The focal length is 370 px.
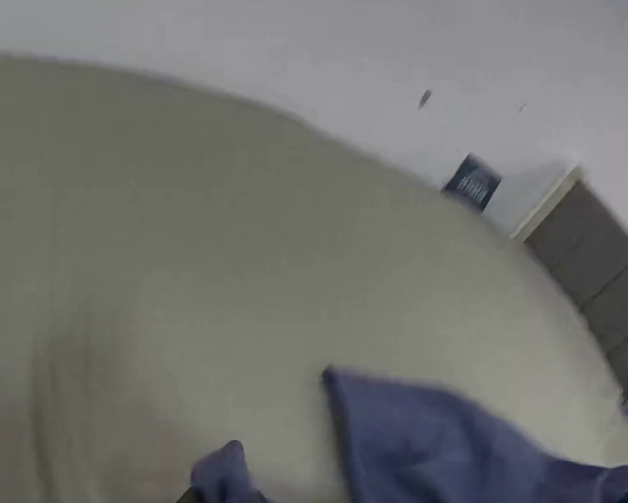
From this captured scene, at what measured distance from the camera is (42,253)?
232 mm

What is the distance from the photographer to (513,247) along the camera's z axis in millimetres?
1047

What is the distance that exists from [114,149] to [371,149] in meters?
0.693

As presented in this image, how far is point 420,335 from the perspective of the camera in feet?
1.367

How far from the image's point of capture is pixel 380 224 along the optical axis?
589mm

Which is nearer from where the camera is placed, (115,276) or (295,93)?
(115,276)

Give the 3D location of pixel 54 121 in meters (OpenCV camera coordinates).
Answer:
(-0.312, -0.187, 0.387)

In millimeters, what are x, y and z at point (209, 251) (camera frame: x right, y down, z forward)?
(-94, -1, 330)

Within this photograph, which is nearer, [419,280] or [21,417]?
[21,417]

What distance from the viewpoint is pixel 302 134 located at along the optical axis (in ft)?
2.520

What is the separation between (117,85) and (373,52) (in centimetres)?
54.8

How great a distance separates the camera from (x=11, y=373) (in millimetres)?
158

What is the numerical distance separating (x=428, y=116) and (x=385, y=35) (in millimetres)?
239

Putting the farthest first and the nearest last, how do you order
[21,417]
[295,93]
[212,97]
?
[295,93], [212,97], [21,417]

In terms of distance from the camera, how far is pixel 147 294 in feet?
0.844

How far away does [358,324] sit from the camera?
366mm

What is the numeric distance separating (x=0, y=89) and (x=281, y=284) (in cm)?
51.3

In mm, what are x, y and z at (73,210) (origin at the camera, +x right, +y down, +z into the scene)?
(-206, -46, 283)

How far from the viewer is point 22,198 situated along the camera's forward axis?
0.262m

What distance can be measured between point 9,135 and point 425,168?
0.961 m

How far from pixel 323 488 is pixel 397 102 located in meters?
0.877

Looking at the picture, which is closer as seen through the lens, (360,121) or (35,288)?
(35,288)

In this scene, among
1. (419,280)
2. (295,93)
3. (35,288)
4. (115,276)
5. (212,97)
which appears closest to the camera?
(35,288)
